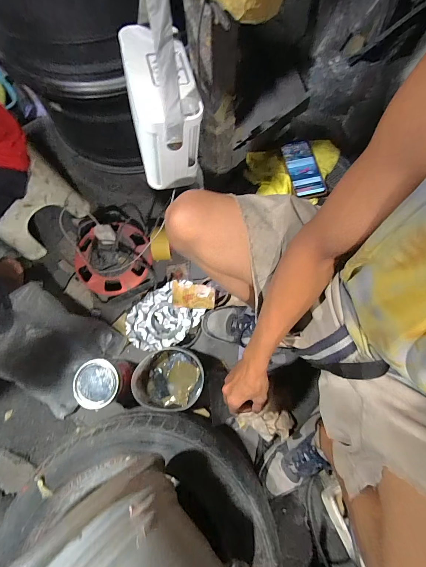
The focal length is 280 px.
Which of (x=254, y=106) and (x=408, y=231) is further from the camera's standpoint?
(x=254, y=106)

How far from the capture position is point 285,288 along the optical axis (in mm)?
446

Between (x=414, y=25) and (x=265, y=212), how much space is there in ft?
2.96

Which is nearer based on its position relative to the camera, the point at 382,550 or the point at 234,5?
the point at 234,5

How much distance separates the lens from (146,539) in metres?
0.35

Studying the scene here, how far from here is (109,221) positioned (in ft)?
2.62

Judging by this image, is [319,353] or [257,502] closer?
[319,353]

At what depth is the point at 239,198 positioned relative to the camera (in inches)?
17.73

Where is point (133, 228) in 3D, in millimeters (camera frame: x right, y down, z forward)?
(-215, -148, 760)

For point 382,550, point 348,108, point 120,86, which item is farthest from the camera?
point 348,108

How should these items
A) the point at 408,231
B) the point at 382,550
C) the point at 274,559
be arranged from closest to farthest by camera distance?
the point at 408,231
the point at 382,550
the point at 274,559

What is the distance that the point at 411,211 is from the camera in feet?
0.80

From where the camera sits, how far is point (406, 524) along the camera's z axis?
35.0 cm

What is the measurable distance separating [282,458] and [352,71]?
891mm

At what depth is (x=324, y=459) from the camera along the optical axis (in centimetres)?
59.0

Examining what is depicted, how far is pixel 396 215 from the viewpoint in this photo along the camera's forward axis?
26.1 cm

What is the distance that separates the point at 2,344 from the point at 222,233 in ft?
2.01

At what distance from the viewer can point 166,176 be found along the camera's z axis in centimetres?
52.9

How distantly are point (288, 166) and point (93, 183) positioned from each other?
585mm

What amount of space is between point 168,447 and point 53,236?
69.3cm

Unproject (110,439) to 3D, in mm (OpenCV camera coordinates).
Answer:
(-203, 309, 561)

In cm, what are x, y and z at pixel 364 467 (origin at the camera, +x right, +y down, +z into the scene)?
(23.5, 28.5, 44.5)

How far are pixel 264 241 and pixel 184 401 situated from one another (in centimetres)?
45.0
